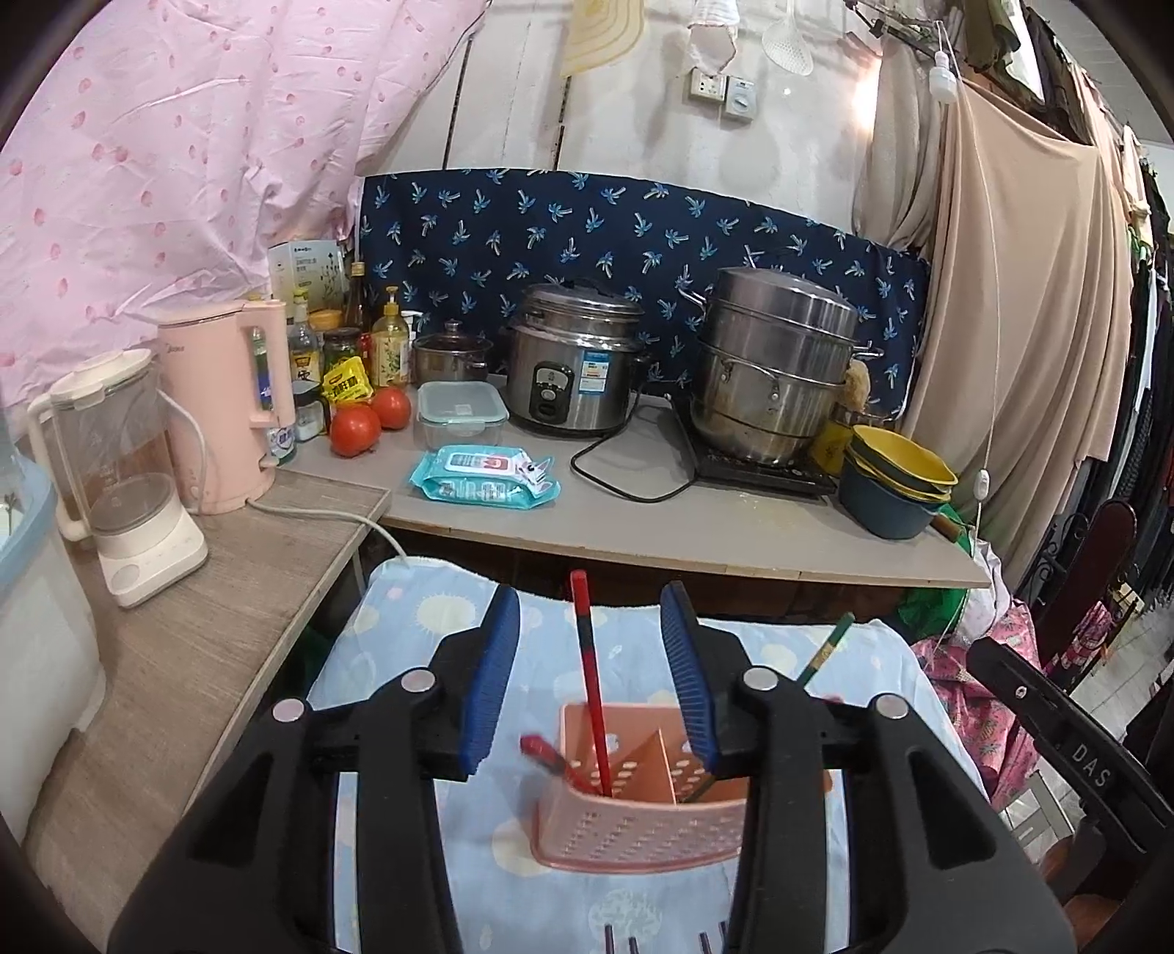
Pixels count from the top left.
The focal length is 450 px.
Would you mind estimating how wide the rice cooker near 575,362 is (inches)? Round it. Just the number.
10
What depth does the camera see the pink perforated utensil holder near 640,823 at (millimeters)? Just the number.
182
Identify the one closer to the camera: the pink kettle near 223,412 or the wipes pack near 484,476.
pink kettle
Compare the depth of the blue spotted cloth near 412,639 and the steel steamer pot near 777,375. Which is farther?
steel steamer pot
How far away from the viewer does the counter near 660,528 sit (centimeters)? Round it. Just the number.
62
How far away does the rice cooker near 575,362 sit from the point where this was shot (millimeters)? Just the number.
750
